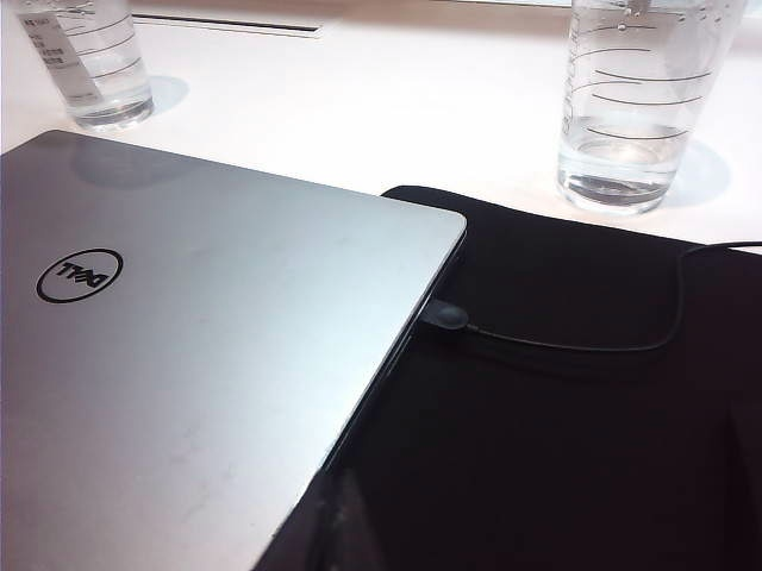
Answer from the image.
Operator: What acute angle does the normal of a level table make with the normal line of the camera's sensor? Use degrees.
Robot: Approx. 48 deg.
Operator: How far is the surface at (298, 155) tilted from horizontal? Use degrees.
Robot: Approx. 0 deg.
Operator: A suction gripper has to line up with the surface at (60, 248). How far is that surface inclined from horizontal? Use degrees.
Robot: Approx. 0 deg.
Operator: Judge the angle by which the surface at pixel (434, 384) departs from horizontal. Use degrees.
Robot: Approx. 1 deg.
